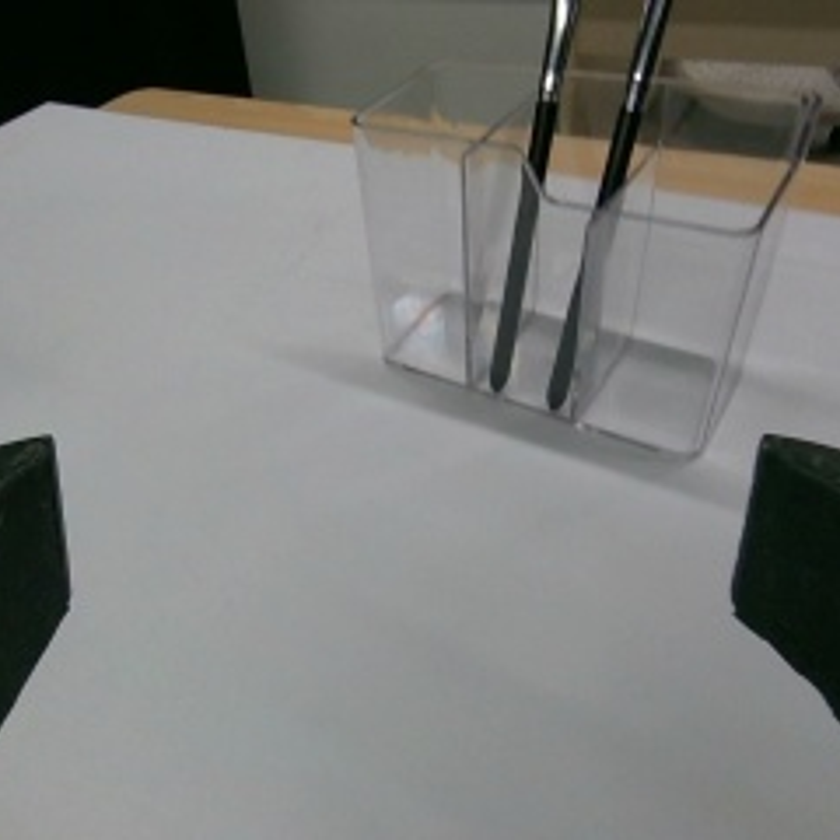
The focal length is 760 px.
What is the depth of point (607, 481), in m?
0.252
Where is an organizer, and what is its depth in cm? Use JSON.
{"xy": [673, 246], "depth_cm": 20.8}
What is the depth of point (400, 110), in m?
0.267
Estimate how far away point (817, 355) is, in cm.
28.1
